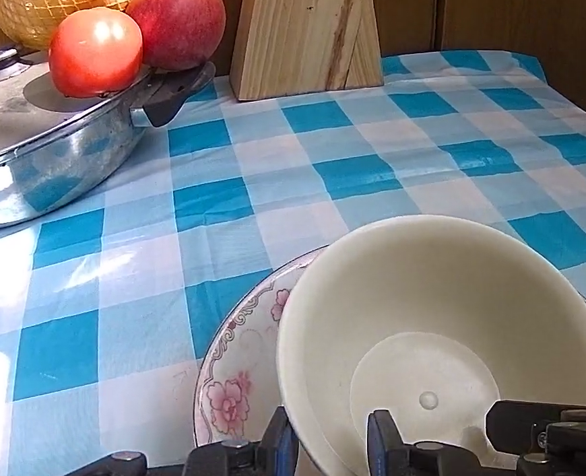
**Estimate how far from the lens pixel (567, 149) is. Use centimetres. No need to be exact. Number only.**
41

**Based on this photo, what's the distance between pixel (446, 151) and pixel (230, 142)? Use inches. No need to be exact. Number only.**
7

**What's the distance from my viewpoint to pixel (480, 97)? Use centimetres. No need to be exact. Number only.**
50

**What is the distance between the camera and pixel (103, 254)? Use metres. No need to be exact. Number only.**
0.33

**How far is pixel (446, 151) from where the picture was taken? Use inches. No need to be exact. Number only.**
16

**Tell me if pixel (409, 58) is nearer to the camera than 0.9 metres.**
yes

